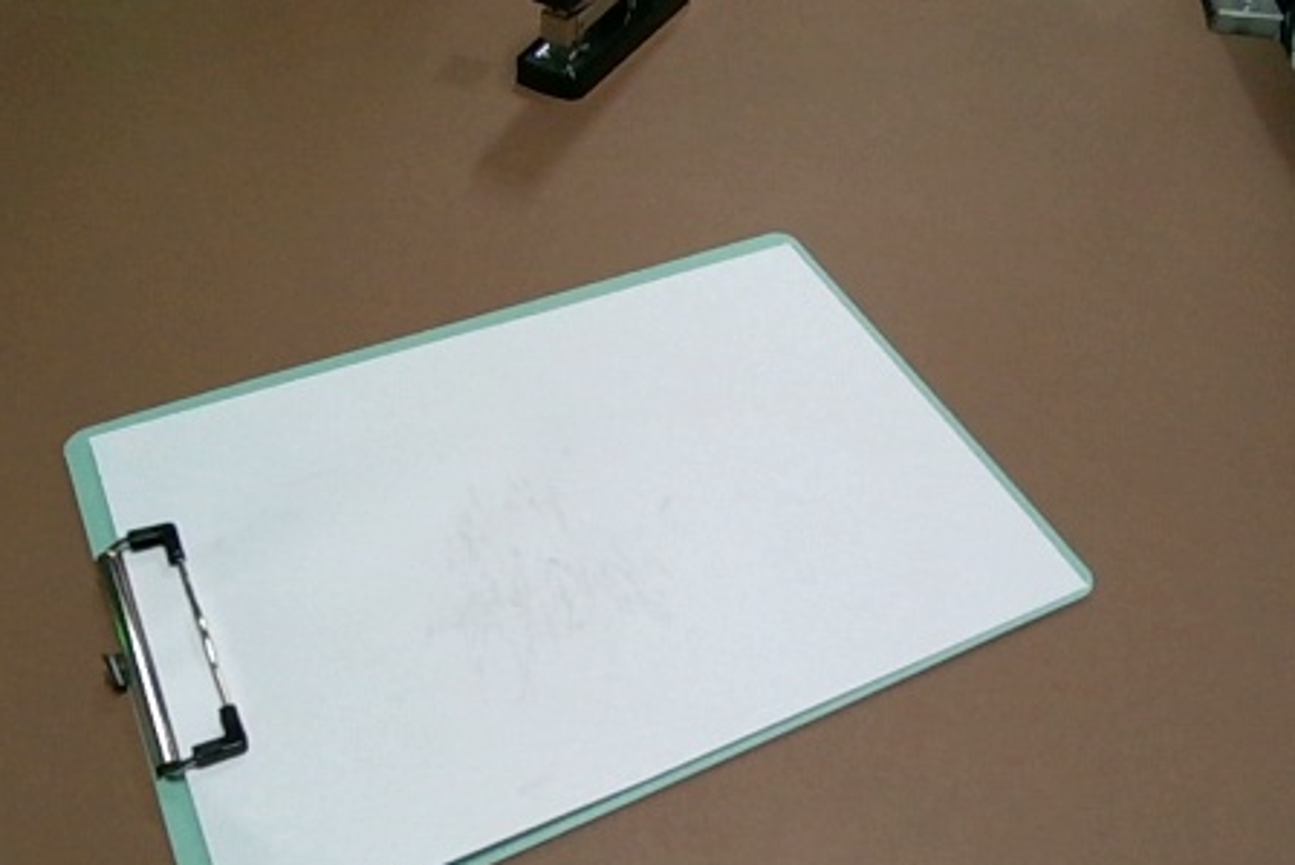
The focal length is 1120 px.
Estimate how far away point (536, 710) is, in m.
0.350
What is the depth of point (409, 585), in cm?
37.6
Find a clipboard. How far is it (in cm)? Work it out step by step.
Location: (461, 585)
Endpoints: (142, 713), (911, 372)
Span in the image = sqrt((911 - 142)^2 + (713 - 372)^2) = 841 px
Physical span: about 30.7 cm
Depth = focal length * physical span / span in the image = 1120 * 30.7 / 841 = 40.9 cm
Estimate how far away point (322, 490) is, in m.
0.398
